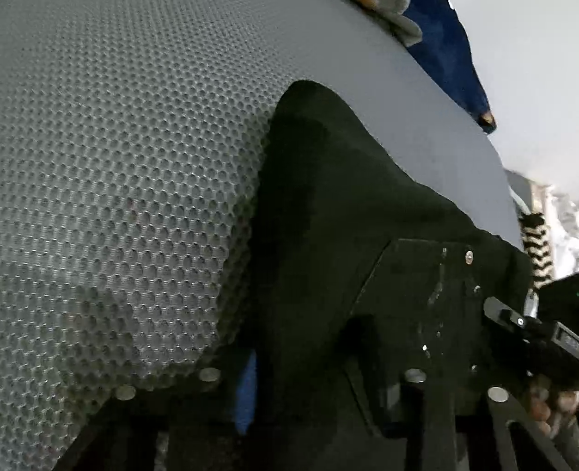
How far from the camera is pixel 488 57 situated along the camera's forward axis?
414 millimetres

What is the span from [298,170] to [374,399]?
9.7 centimetres

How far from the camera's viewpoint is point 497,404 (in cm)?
5.3

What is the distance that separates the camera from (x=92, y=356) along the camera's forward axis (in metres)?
0.07

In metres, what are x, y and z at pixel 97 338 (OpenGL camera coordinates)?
(-0.066, -0.034, -0.076)

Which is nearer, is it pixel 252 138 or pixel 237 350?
pixel 237 350

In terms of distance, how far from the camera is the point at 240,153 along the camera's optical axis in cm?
13.3

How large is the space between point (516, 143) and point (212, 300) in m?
0.95

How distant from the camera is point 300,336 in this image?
10.6 centimetres

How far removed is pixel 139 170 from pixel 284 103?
0.09 metres

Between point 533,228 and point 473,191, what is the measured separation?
2.017 feet

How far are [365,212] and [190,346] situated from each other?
97 millimetres

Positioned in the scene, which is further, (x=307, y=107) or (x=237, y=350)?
(x=307, y=107)

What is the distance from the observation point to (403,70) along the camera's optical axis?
0.32 meters

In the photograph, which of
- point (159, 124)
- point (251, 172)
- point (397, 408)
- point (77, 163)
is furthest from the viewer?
point (251, 172)

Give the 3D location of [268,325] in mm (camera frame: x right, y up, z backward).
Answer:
(-8, -35, -106)

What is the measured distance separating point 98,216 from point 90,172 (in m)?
0.02

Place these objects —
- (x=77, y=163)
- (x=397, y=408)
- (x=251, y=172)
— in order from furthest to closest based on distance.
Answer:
(x=251, y=172), (x=77, y=163), (x=397, y=408)

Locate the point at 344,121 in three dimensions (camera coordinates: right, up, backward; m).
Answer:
(0.030, 0.063, -0.148)

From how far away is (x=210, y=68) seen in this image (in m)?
0.14

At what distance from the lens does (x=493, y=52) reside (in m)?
0.40

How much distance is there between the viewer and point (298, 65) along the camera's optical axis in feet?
0.60
